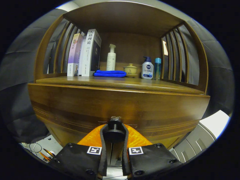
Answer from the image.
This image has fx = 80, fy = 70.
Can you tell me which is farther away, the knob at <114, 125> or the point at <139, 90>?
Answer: The point at <139, 90>.
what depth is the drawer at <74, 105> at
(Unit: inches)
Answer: ~6.4 in.
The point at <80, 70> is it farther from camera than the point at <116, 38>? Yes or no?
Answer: No.
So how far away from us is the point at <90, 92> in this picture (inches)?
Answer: ~6.3 in.
